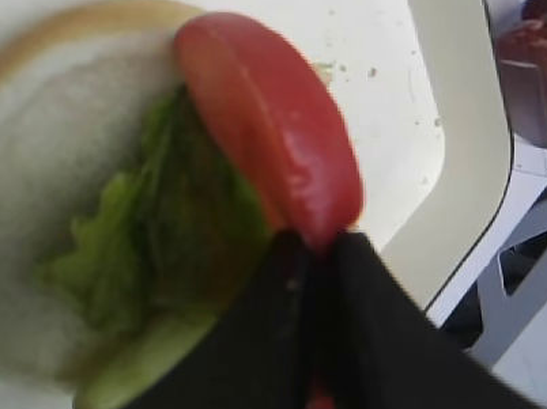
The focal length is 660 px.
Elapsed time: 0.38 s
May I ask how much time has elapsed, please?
0.38 s
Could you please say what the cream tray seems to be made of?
It seems to be made of plastic, though the photo doesn't make that certain.
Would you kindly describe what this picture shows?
A close-up, blurry view shows dark gripper fingers at a red tomato slice over green lettuce and a pale round piece that looks like bread, with a cream tray beneath.
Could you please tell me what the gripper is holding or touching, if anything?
The dark gripper appears to be holding or touching a red tomato slice.
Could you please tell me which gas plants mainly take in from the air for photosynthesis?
Carbon dioxide
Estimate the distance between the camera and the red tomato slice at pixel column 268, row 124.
About 0.111 m.
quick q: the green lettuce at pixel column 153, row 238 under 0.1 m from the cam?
No.
